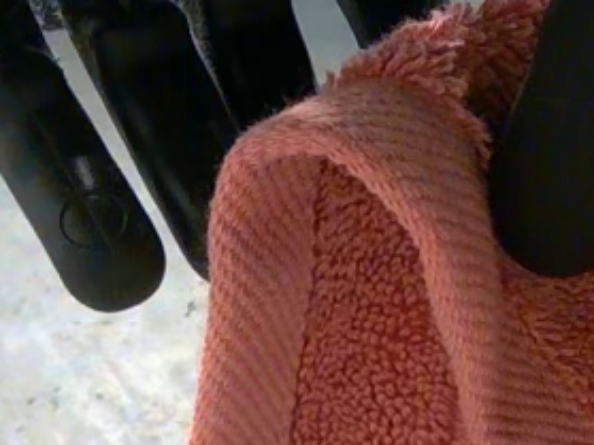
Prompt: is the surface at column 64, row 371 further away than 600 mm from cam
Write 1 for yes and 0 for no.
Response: 1

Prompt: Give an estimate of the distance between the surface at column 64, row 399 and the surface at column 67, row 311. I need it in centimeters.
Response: 12.5 cm

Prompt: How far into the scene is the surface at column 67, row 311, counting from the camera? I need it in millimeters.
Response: 939 mm

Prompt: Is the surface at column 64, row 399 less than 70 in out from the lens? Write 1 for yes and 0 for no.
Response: 1

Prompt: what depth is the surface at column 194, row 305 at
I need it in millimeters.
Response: 971 mm

